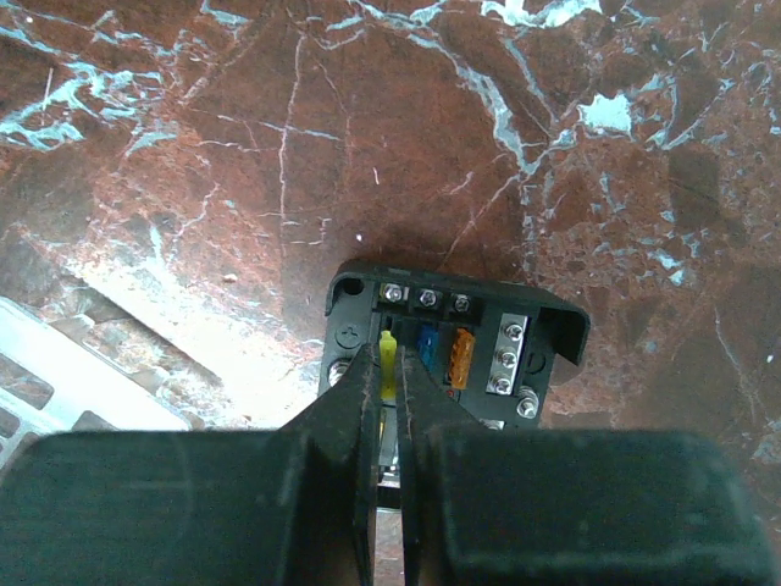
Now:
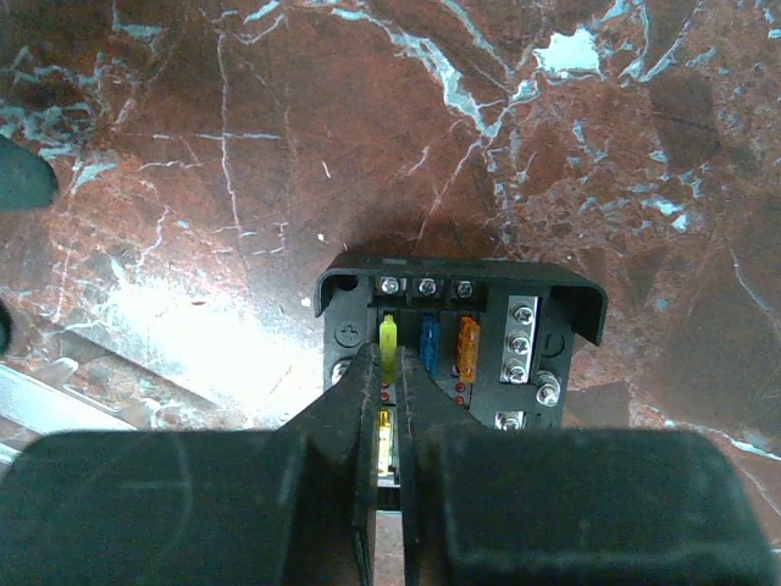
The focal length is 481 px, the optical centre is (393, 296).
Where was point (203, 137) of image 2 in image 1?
[266, 125]
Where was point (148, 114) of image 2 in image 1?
[217, 94]
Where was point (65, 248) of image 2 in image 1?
[106, 207]
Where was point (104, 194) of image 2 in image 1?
[157, 162]
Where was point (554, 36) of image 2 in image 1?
[597, 96]
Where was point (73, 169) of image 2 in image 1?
[132, 132]
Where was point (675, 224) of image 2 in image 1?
[672, 277]
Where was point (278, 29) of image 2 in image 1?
[356, 42]
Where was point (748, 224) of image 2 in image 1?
[732, 287]
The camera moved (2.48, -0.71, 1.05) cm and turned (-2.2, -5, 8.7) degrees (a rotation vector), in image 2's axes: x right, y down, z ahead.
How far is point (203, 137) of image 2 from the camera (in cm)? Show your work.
Same point in image 1: (266, 125)
Lens distortion: small
With the camera's turn undone = (266, 125) rotated by (2.2, 5, -8.7) degrees = (283, 126)
Disparity in x = 283 − 203 = 80 px
Pixels from centre = 283 − 393 = -110 px
Depth = (focal length × move right − pixels from centre × move ahead) ÷ disparity = (481 × 2.48 − (-110) × 1.05) ÷ 80 = (1192.88 − (-115.5)) ÷ 80 = 1308.38 ÷ 80 = 16.4 cm
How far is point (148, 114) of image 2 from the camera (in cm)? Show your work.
Same point in image 1: (217, 94)
Lens distortion: small
With the camera's turn undone = (217, 94) rotated by (2.2, 5, -8.7) degrees = (232, 104)
Disparity in x = 232 − 148 = 84 px
Pixels from centre = 232 − 393 = -161 px
Depth = (focal length × move right − pixels from centre × move ahead) ÷ disparity = (481 × 2.48 − (-161) × 1.05) ÷ 84 = (1192.88 − (-169.05)) ÷ 84 = 1361.93 ÷ 84 = 16.2 cm
